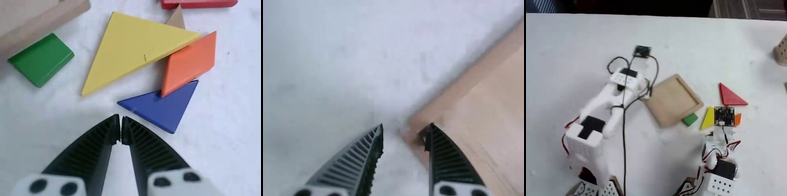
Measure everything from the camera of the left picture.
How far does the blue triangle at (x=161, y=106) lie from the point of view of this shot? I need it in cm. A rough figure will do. About 14 centimetres.
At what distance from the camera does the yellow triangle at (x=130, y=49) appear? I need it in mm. Close to 138 millimetres.
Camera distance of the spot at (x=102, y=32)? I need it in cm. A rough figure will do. About 15 centimetres from the camera.
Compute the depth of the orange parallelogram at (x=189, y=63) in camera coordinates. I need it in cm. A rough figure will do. Close to 14 centimetres.
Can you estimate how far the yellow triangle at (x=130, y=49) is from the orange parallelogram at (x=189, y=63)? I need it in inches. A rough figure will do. approx 2 inches
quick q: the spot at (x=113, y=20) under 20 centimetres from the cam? yes
